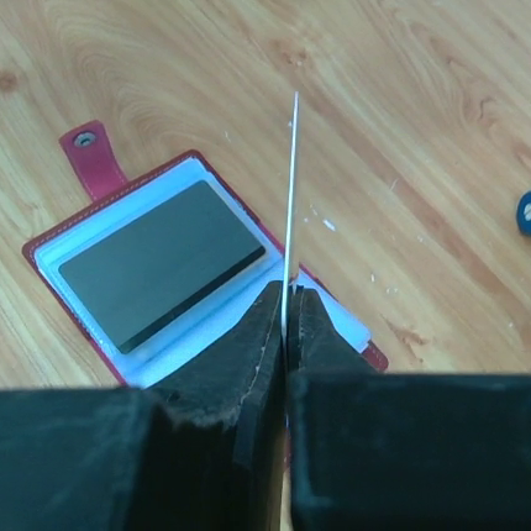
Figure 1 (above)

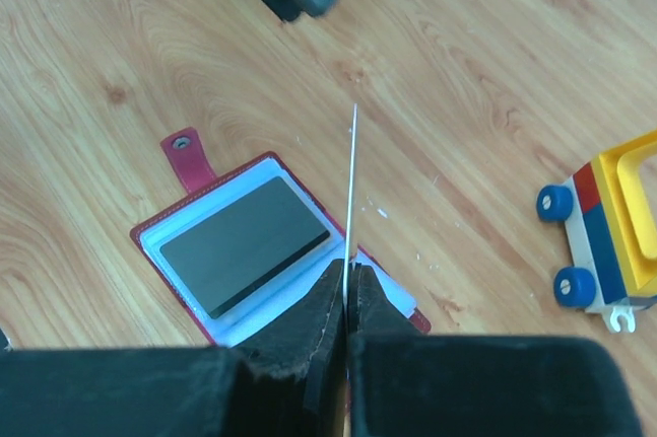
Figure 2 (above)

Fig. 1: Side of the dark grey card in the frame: left.
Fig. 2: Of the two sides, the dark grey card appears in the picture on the left.
